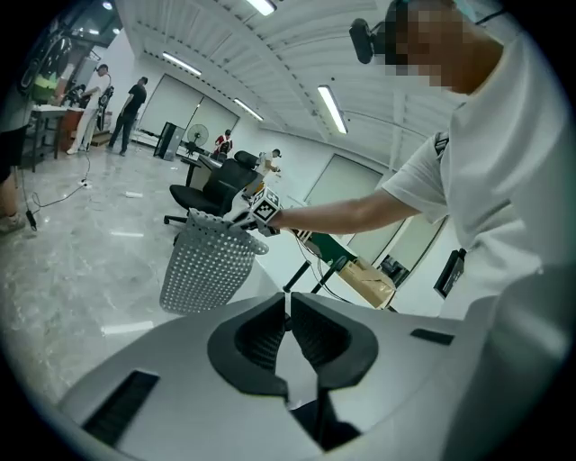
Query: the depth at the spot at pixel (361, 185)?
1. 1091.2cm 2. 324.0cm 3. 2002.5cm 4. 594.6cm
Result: 2
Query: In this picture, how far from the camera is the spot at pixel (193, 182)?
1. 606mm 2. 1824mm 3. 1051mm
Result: 2
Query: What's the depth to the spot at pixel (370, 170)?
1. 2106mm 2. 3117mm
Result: 2
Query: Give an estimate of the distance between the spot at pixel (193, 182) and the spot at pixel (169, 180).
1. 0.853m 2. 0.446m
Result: 1
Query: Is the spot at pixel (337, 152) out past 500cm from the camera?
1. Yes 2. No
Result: 2
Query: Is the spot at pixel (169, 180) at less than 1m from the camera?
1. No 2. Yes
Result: 1
